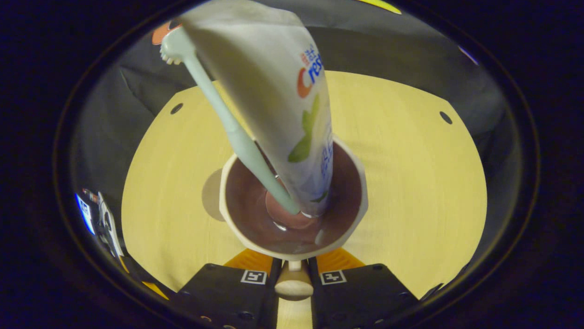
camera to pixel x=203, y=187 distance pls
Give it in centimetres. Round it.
22 centimetres
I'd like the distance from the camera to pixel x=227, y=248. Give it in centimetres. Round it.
18 centimetres
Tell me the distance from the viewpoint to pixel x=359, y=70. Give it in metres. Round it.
0.29 metres
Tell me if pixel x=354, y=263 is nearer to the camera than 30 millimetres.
No
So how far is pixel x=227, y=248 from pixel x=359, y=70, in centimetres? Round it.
52 centimetres
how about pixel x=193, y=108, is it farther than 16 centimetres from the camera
Yes
